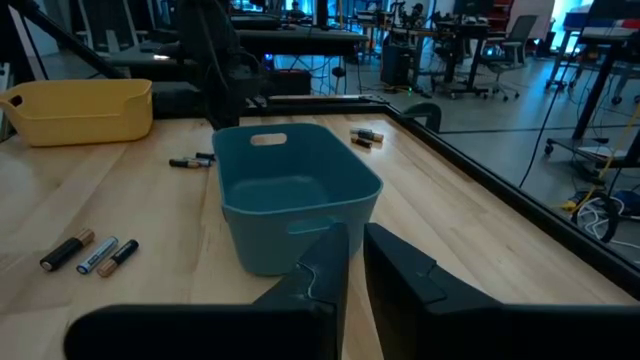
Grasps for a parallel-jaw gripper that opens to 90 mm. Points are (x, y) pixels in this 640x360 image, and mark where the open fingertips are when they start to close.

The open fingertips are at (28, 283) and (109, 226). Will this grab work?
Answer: Yes

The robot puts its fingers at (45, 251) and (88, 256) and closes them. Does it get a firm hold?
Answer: Yes

